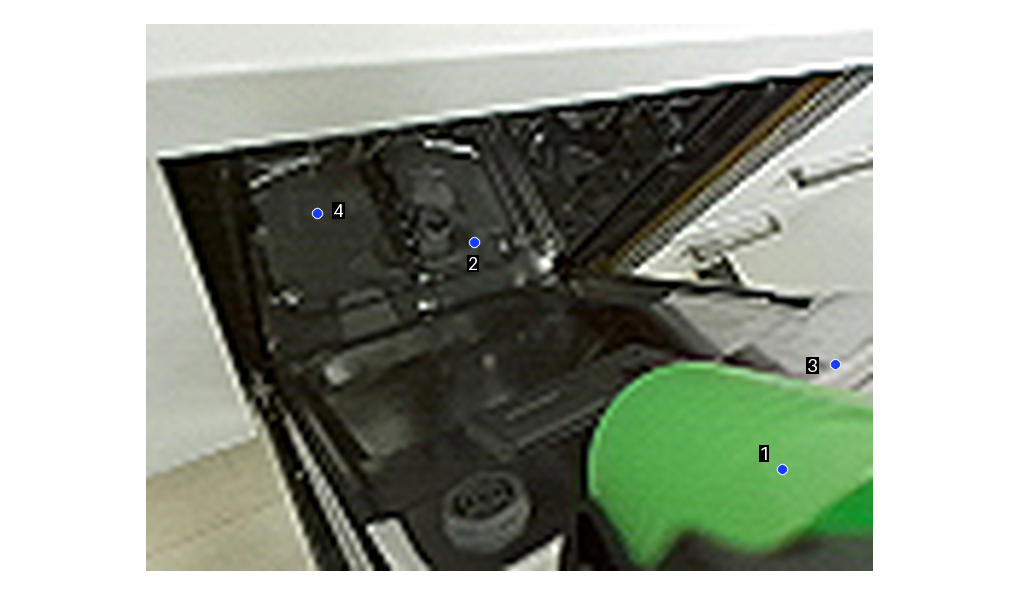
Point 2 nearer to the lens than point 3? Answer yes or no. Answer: No.
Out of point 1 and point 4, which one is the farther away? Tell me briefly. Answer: Of point 1 and point 4, the one sitting further away is point 4.
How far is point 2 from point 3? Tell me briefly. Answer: The actual distance between point 2 and point 3 is close to 71 centimeters.
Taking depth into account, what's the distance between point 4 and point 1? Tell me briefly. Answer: Going straight from point 4 to point 1 covers 86 centimeters.
